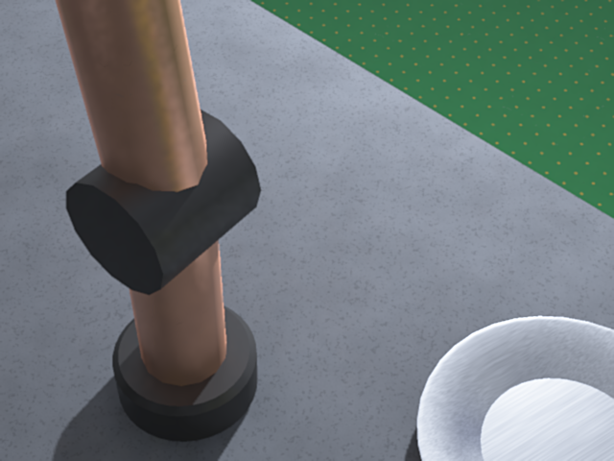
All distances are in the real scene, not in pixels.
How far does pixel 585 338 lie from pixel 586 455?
0.077 metres

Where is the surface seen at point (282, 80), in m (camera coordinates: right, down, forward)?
(-0.020, -0.123, 0.786)

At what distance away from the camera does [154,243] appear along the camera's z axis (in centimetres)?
42.5

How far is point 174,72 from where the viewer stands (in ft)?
1.309

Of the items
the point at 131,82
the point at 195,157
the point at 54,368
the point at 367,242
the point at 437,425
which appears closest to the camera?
the point at 131,82

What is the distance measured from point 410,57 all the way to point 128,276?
6.187ft

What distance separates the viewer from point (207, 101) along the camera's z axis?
76.6 centimetres

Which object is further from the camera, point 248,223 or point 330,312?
point 248,223

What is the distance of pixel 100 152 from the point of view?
0.431m

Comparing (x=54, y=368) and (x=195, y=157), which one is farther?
(x=54, y=368)

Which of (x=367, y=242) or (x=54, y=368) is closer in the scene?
(x=54, y=368)

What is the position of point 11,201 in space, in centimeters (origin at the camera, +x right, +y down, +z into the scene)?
(-21.2, -2.1, 68.6)

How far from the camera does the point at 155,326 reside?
0.502 metres

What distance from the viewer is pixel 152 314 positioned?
495mm

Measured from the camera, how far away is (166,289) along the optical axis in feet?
1.567

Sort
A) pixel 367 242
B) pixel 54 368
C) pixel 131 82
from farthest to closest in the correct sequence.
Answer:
pixel 367 242
pixel 54 368
pixel 131 82

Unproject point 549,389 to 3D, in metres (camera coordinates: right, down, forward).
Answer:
(0.147, 0.096, 0.579)

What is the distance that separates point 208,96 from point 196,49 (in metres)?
0.064

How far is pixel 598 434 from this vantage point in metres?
0.558

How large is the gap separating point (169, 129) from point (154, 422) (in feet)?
0.655

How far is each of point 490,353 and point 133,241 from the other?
0.833 ft

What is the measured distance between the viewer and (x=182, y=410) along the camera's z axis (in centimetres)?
53.1
